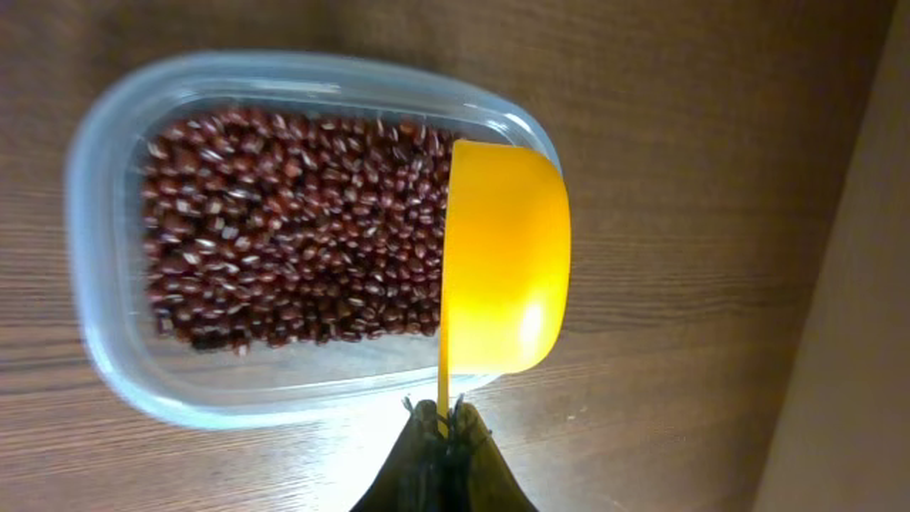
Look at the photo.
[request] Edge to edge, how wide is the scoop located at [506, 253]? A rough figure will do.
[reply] roughly 3 cm
